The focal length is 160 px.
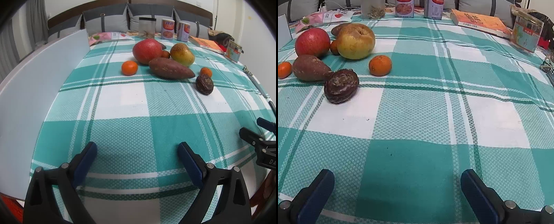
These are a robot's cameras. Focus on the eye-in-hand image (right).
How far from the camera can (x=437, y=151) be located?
137 millimetres

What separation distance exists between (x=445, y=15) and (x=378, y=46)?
430 millimetres

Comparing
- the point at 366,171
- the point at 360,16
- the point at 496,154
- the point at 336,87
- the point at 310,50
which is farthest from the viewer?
the point at 360,16

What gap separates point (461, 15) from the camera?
476 mm

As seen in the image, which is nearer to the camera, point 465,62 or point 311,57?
point 311,57

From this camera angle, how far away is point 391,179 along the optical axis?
0.115 meters

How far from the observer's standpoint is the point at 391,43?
0.297 m

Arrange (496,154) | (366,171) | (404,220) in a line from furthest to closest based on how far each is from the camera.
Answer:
(496,154), (366,171), (404,220)

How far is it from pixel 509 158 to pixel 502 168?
1.7cm

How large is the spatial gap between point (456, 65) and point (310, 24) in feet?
1.702

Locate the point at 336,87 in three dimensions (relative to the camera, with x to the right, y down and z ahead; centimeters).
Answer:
(-8.8, -2.9, 16.1)

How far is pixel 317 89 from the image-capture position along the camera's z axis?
0.602 ft

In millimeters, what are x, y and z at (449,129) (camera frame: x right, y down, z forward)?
(34, 17, 155)

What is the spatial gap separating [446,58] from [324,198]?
0.262 metres

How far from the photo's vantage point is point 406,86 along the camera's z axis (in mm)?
199

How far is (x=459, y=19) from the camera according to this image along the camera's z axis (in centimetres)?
43.9

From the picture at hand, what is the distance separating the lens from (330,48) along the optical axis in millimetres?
242

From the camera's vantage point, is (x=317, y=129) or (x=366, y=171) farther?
(x=317, y=129)

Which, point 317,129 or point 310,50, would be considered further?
point 310,50

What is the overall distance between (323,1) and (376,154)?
1.588 metres

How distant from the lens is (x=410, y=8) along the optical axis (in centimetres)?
43.9

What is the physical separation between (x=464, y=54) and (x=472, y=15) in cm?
35.1

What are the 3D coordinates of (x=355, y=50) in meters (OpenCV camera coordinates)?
(-0.087, -0.094, 0.213)
